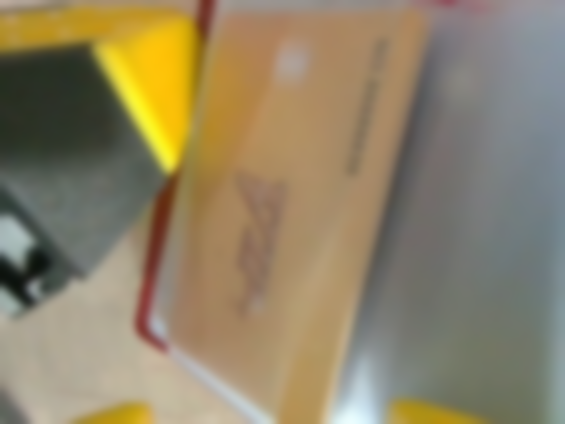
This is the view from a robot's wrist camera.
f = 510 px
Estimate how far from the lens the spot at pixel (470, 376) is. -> 3.5 inches
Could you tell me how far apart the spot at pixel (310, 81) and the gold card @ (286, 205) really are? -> 1.0 inches
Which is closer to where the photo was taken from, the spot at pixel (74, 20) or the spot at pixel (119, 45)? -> the spot at pixel (119, 45)
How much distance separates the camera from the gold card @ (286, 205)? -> 4.3 inches
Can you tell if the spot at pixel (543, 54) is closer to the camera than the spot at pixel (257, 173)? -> yes
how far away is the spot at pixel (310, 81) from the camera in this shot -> 4.1 inches
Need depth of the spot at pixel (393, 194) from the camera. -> 3.8 inches
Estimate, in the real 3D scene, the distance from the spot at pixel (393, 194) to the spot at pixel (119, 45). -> 2.6 inches
